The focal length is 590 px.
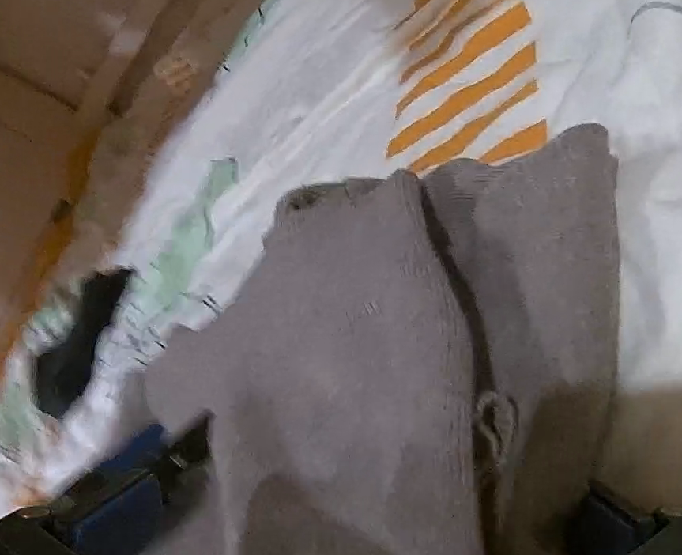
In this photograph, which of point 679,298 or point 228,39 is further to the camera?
point 228,39

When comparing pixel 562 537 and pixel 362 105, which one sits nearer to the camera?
pixel 562 537

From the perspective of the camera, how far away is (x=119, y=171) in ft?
4.079

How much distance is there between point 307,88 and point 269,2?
0.432m

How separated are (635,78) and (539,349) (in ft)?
0.336

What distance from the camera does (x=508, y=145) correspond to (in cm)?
21.4

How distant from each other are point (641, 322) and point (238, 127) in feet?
2.054

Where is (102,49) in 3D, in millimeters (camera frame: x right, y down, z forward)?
(-637, -626, 1411)

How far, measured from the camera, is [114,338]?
722 millimetres

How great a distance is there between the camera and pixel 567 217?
5.51 inches

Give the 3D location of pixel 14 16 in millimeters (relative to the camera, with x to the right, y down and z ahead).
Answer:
(-885, -735, 1319)

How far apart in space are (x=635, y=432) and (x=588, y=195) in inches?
2.46

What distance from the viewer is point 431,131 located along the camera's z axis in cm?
27.5

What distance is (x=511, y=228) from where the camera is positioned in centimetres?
14.7

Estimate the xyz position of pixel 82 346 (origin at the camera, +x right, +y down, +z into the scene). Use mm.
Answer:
(-370, 92, 782)

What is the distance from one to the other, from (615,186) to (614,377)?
0.057 m

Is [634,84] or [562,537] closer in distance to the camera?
[562,537]

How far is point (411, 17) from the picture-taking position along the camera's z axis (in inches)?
14.75

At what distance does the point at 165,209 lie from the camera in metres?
0.817

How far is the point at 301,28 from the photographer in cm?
63.0

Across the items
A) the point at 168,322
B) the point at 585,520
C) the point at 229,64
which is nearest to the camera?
the point at 585,520

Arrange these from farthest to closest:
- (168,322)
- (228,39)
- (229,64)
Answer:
(228,39) → (229,64) → (168,322)

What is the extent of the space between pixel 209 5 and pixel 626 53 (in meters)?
1.256
